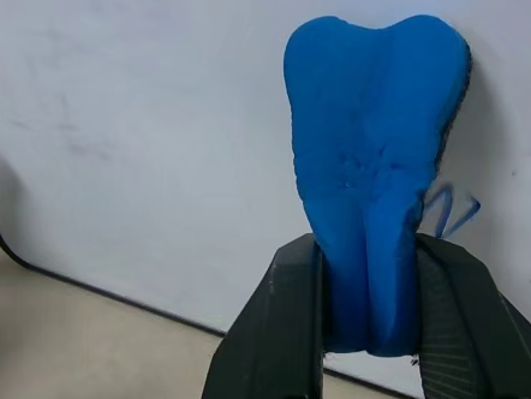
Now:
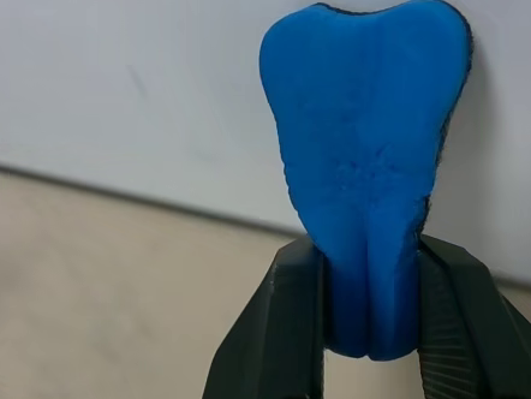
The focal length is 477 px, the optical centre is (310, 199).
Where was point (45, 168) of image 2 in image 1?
[201, 318]
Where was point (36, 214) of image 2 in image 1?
[188, 355]
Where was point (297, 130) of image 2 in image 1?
moved
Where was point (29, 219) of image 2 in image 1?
[182, 359]
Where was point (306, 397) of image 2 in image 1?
on the gripper
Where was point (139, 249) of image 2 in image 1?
hidden
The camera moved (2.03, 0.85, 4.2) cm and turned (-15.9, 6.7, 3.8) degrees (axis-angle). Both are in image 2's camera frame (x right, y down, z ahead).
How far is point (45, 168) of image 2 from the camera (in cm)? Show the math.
Same point in image 1: (201, 318)
Lens distortion: small
Without the rotation = (201, 318) rotated by (15.9, -6.7, -3.8) degrees = (149, 194)
Shift in x = 149 − 45 = 104 px
Pixels from centre = 149 − 310 = -161 px
Depth = (focal length × move right − pixels from centre × move ahead) ÷ shift = (477 × 2.03 − (-161) × 4.2) ÷ 104 = (968.31 − (-676.2)) ÷ 104 = 1644.51 ÷ 104 = 15.8 cm
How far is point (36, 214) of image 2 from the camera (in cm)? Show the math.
Same point in image 1: (188, 355)
Lens distortion: small
Without the rotation = (188, 355) rotated by (15.9, -6.7, -3.8) degrees = (141, 230)
Shift in x = 141 − 36 = 105 px
Pixels from centre = 141 − 310 = -169 px
Depth = (focal length × move right − pixels from centre × move ahead) ÷ shift = (477 × 2.03 − (-169) × 4.2) ÷ 105 = (968.31 − (-709.8)) ÷ 105 = 1678.11 ÷ 105 = 16.0 cm
